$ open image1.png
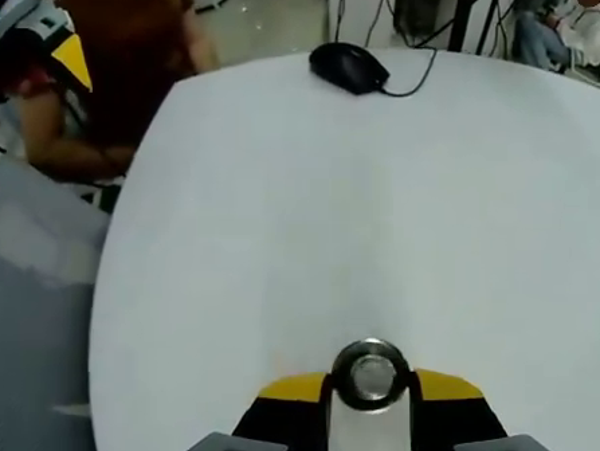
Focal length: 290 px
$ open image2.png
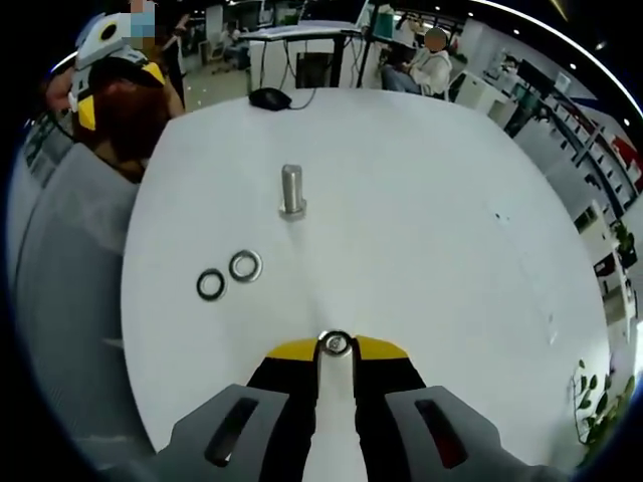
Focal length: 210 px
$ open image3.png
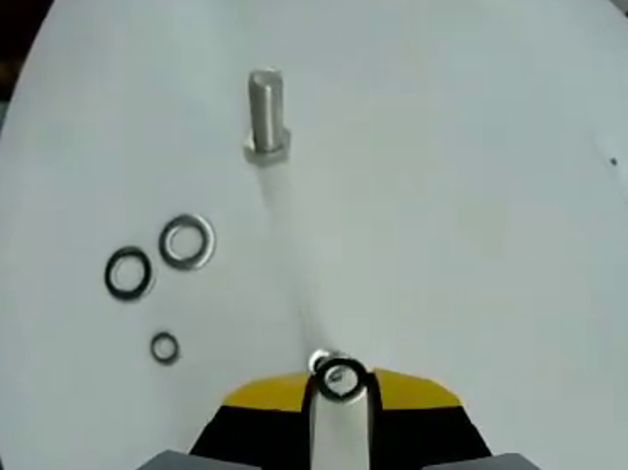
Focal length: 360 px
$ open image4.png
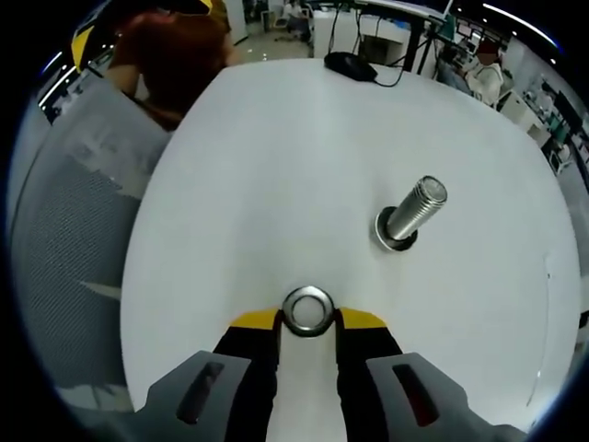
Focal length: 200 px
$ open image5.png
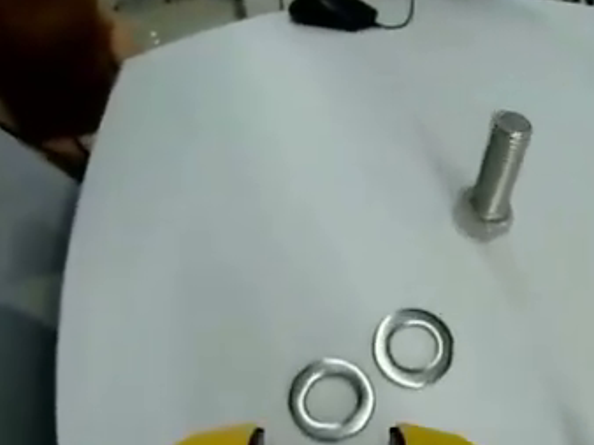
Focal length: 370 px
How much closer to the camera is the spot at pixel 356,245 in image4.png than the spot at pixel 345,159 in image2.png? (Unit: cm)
16.4
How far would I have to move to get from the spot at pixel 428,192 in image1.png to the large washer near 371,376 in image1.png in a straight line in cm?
15.9
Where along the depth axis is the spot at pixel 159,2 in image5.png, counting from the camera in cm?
376.1
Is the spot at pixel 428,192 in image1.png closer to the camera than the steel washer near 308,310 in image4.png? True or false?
false
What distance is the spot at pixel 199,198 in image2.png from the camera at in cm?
24.7
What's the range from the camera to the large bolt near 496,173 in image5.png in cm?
15.4
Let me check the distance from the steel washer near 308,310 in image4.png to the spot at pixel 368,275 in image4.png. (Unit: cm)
4.9
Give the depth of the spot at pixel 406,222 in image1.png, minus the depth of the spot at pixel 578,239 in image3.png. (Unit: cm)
-3.2
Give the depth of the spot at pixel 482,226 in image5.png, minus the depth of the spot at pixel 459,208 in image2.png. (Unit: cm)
-10.6
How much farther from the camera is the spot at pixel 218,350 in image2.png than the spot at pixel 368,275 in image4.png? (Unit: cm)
3.2
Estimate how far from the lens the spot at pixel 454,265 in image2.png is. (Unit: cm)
23.6
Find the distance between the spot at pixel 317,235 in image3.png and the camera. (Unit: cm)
22.1
